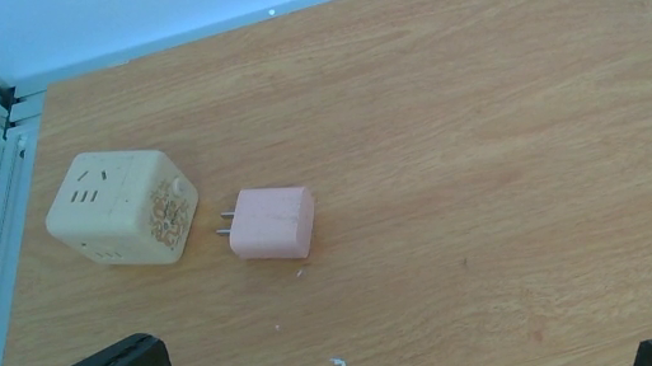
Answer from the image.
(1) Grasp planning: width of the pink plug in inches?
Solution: 1.9 inches
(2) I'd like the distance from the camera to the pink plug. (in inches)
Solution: 11.6 inches
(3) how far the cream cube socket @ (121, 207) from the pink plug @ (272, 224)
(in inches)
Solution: 3.3 inches
